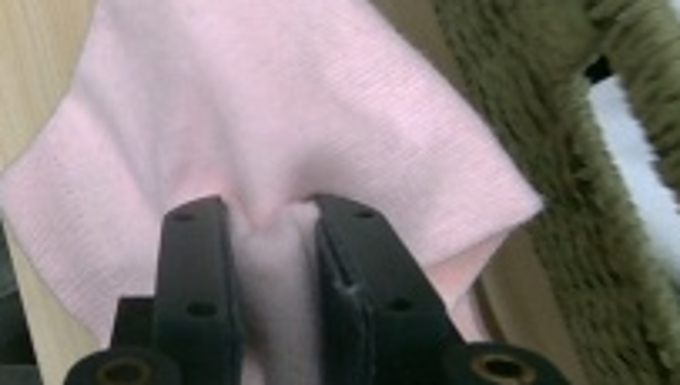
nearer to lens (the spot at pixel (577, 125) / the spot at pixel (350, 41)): The spot at pixel (350, 41).
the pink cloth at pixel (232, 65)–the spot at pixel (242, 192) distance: 17 millimeters.
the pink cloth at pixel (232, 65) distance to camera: 97 millimeters.
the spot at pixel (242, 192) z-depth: 97 millimeters.
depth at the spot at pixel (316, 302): 92 millimeters.
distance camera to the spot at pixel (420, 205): 97 millimeters.
